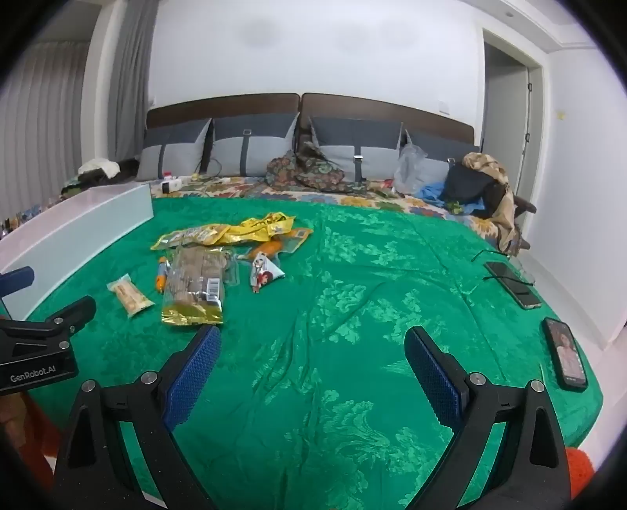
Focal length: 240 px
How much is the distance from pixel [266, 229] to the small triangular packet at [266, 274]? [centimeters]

12.8 cm.

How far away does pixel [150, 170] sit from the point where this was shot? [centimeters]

137.8 cm.

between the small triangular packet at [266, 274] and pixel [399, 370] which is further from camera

The small triangular packet at [266, 274].

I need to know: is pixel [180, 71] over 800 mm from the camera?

Yes.

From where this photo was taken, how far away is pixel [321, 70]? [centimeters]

128.2 cm.

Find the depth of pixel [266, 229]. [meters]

0.439 m.

